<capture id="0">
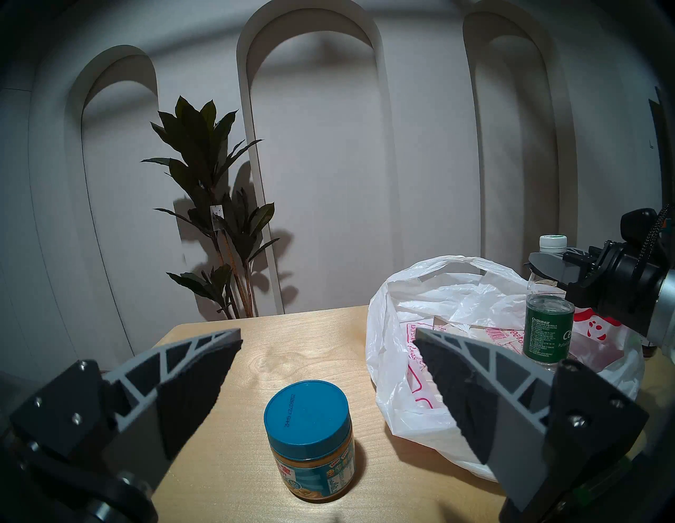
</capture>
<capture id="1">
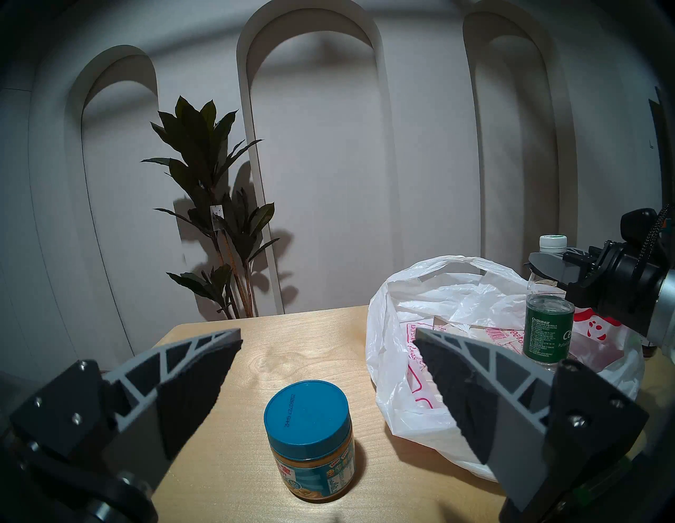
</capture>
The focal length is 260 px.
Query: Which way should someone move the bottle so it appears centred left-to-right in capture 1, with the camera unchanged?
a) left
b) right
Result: a) left
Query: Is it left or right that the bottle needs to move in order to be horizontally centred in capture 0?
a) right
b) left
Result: b) left
